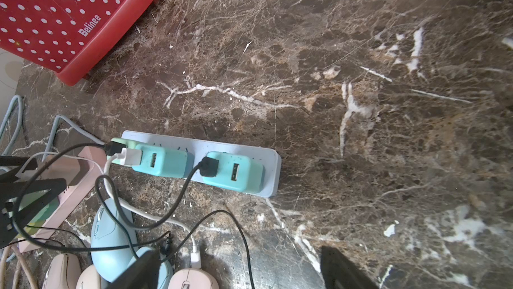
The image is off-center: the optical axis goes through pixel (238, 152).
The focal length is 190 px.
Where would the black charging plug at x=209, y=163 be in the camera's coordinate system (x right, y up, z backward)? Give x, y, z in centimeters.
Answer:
(-2.3, -0.9, -13.8)
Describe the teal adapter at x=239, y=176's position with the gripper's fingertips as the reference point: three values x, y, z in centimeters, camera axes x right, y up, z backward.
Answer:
(-0.2, 3.3, -4.7)
